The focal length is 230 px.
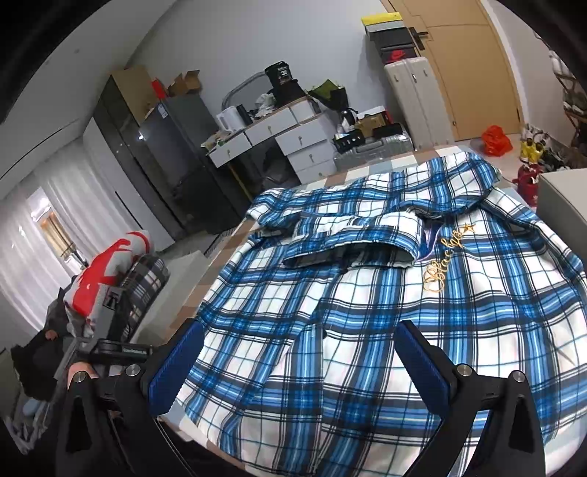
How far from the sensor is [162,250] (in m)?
2.85

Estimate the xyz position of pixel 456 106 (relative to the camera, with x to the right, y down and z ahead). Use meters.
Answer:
(1.291, -1.240, 1.253)

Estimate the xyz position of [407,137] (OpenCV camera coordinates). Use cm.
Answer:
(59.1, -65.5, 104.2)

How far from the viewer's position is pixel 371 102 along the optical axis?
4.847ft

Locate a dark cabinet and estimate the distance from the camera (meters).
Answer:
(158, 161), 1.778 meters

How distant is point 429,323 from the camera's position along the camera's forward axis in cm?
19.2

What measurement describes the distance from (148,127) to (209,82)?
72.8cm

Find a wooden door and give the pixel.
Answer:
(473, 66)

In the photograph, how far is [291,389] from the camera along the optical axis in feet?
0.65

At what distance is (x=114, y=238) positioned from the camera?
2.41m

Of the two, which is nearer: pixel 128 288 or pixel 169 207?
pixel 128 288

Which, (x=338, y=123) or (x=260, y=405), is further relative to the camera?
(x=338, y=123)

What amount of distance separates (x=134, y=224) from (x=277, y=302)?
330.0cm

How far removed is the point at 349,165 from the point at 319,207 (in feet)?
3.14

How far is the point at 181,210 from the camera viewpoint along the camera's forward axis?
7.441ft

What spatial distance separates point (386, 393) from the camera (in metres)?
0.16

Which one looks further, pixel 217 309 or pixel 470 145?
pixel 470 145

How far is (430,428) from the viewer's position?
4.60 inches

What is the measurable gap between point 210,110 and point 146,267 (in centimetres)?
208.2
